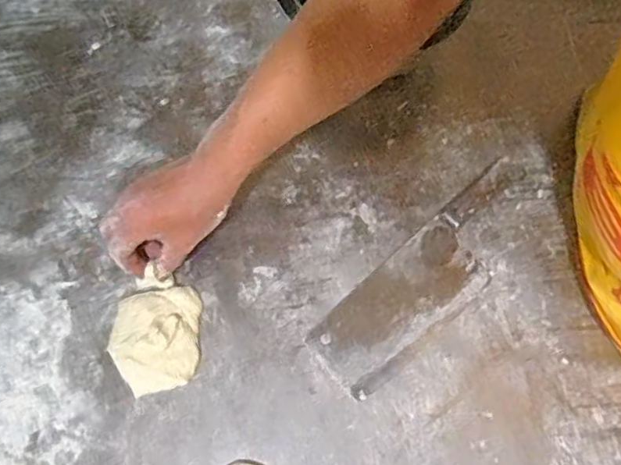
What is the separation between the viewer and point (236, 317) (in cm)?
50.9

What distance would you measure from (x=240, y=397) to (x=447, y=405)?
0.178 metres

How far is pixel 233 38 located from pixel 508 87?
1.006 ft

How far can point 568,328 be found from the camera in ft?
1.694

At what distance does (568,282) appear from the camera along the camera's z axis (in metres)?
0.533

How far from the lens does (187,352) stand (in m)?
0.483

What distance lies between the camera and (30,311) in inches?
19.93

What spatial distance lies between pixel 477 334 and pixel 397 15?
11.14 inches

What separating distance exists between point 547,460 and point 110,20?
2.063 feet

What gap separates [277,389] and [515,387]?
0.680 feet

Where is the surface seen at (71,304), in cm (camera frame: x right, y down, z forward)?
(-21.8, 6.6, 51.1)

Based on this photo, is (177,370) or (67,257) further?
(67,257)

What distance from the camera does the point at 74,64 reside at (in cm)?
61.5

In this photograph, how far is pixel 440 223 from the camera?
0.539 m

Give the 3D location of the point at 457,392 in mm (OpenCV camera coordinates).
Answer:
(127, 139, 489)

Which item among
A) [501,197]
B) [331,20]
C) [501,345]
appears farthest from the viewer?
[501,197]

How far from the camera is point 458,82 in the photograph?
0.615 m

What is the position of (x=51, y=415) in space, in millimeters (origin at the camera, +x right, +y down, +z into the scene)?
(-219, 155, 473)

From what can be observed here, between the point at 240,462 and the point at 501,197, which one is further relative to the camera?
the point at 501,197

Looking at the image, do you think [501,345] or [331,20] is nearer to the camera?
[331,20]

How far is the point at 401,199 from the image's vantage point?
562 millimetres

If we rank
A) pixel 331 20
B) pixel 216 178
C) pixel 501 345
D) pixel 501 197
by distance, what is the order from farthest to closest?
1. pixel 501 197
2. pixel 501 345
3. pixel 216 178
4. pixel 331 20

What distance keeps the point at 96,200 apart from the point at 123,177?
0.035 metres
